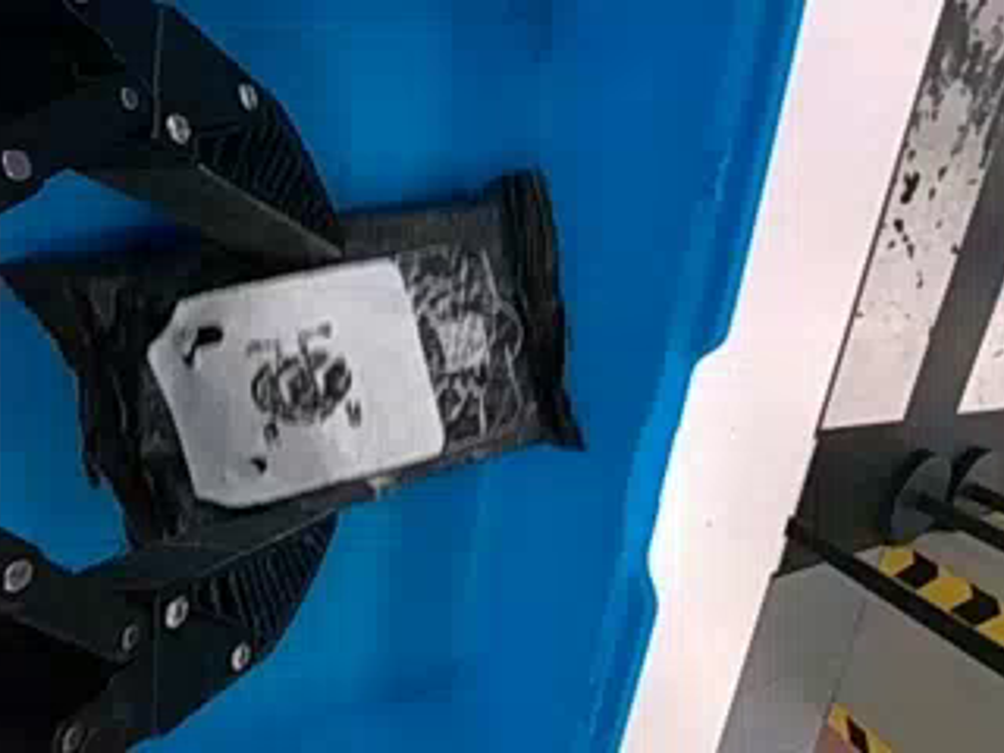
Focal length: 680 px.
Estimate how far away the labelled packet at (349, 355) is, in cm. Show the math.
Physical size: about 13.1 cm
Endpoints: (84, 402), (563, 318)
Size in pixels = sqrt((563 - 84)^2 + (402 - 318)^2) = 486 px
Depth = focal length * physical size / size in pixels = 680 * 13.1 / 486 = 18.3 cm
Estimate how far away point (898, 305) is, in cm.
179.2
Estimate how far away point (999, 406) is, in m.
2.366
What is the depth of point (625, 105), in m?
0.199
